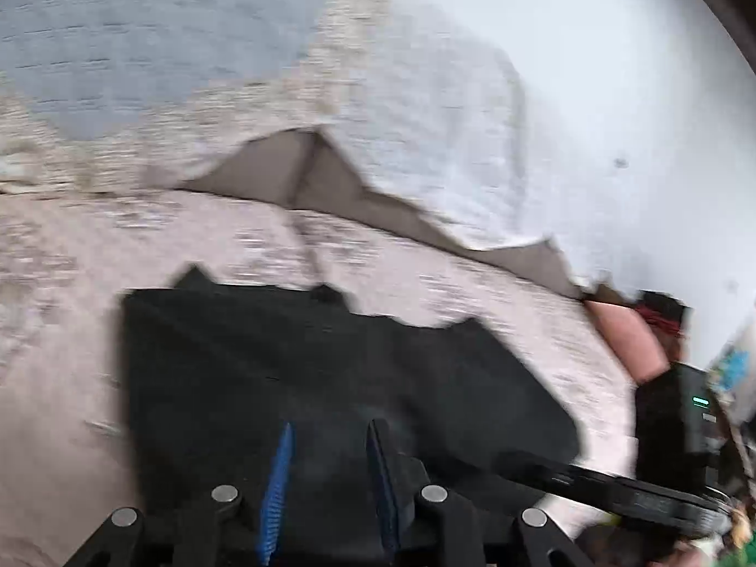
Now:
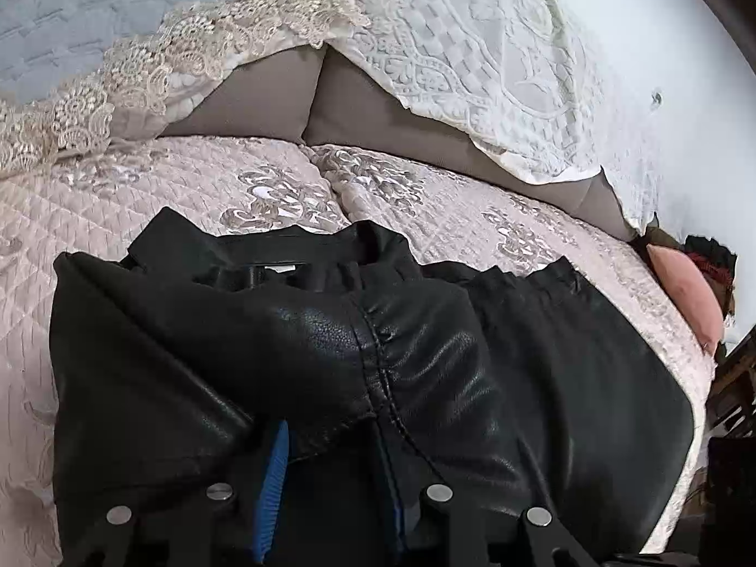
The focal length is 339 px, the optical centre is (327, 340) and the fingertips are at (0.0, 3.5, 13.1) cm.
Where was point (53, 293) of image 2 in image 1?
[118, 312]
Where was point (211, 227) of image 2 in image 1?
[217, 277]
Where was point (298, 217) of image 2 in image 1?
[281, 275]
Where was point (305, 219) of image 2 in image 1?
[286, 277]
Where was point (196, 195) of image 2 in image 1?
[206, 248]
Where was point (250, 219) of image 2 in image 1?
[246, 273]
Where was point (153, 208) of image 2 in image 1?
[176, 254]
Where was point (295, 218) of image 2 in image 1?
[278, 275]
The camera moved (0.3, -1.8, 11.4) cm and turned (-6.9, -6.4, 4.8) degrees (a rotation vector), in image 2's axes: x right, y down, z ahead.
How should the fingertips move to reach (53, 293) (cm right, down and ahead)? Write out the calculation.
Same point in image 1: (118, 312)
Lens distortion: too large to triangulate
Depth by eye ≈ 14.7 cm
Right of the camera ≈ -15.8 cm
Down from the camera ≈ -2.7 cm
From the fingertips = (right, down, depth) - fingertips = (-15.8, -2.7, 14.7) - (0.0, 3.5, 13.1) = (-15.8, -6.2, 1.6) cm
Between the fingers? no
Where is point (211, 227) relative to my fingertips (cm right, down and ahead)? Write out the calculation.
Same point in image 1: (217, 277)
Lens distortion: too large to triangulate
Depth by eye ≈ 22.1 cm
Right of the camera ≈ -8.2 cm
Down from the camera ≈ -8.0 cm
From the fingertips = (right, down, depth) - fingertips = (-8.2, -8.0, 22.1) - (0.0, 3.5, 13.1) = (-8.2, -11.5, 9.0) cm
Between the fingers? no
